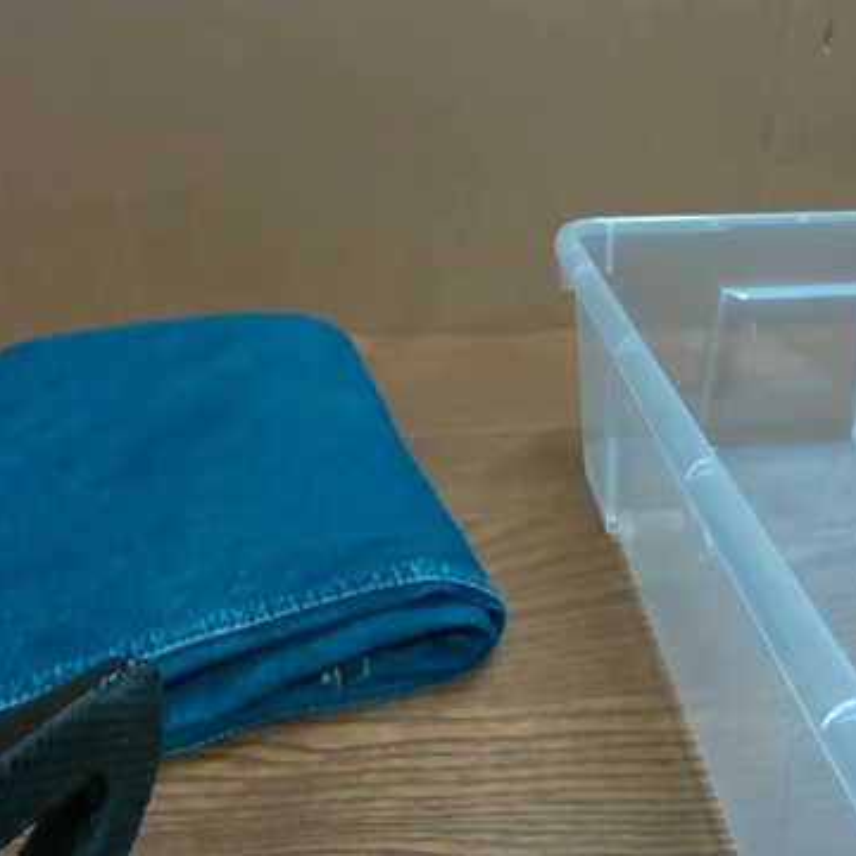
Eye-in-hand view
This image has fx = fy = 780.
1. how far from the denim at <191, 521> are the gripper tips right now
252 mm
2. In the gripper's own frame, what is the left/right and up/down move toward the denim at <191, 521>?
136 mm to the left, then 96 mm down
